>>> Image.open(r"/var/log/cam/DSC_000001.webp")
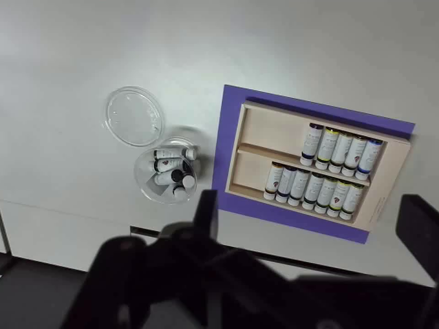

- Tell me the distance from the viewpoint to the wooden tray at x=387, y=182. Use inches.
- I'd say 22.1 inches.
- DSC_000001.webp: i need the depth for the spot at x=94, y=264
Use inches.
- 4.0 inches.
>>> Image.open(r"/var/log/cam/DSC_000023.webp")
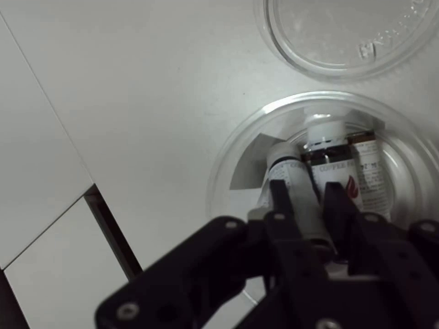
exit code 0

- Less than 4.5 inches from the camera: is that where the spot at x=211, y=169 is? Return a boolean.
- false
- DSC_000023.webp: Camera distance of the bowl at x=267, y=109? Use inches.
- I'd estimate 9.6 inches.
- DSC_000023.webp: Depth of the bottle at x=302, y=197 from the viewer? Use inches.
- Estimated at 6.4 inches.
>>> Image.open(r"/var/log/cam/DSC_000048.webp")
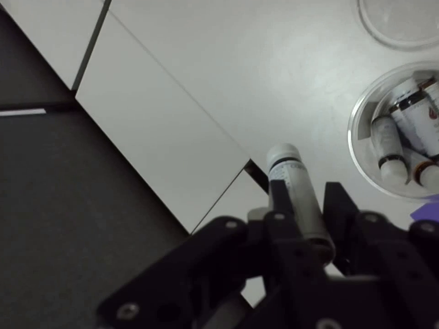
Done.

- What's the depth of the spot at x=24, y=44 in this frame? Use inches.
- Around 27.4 inches.
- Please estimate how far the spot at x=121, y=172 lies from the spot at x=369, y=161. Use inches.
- Looks like 16.1 inches.
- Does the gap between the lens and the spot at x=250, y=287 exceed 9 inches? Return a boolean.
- true
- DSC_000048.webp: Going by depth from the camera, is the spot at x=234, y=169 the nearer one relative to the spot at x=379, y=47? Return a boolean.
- false
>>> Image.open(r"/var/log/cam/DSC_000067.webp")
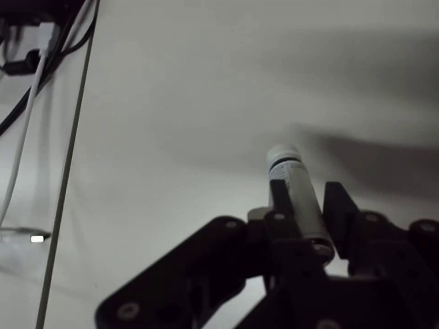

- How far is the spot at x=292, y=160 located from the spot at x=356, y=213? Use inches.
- Somewhere around 2.7 inches.
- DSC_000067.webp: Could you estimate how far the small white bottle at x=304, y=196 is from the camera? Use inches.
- Its depth is about 6.4 inches.
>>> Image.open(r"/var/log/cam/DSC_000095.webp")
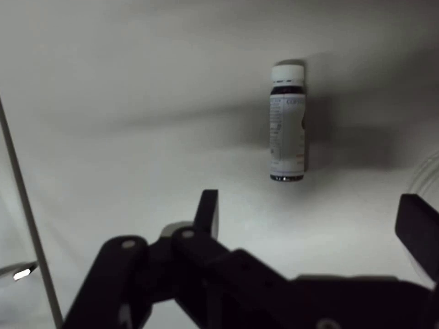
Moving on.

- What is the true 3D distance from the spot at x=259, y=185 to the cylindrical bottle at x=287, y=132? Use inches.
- I get 1.9 inches.
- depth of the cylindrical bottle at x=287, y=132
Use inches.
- It's roughly 9.2 inches from the lens.
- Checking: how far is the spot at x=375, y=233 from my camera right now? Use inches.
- About 9.5 inches.
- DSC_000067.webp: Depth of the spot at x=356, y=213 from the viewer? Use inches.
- It's roughly 5.1 inches from the lens.
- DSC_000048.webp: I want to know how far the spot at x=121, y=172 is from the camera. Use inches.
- Approximately 23.4 inches.
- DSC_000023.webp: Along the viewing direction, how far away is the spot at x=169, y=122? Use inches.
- Estimated at 11.2 inches.
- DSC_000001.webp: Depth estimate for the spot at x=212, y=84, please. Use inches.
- 23.3 inches, roughly.
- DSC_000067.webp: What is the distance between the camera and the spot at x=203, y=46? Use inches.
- Approximately 13.1 inches.
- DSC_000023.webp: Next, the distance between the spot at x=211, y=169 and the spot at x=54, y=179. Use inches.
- Around 7.1 inches, point to point.
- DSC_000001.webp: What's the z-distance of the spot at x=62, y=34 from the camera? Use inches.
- The spot at x=62, y=34 sits about 24.2 inches away.
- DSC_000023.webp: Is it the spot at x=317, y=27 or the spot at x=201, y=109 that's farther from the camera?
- The spot at x=201, y=109 is farther.
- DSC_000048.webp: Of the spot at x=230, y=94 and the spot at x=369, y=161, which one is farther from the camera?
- It's the spot at x=230, y=94.
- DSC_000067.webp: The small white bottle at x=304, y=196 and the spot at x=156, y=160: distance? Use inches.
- About 8.3 inches, straight-line.
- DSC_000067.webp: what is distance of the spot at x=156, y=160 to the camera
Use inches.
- 13.6 inches from the camera.
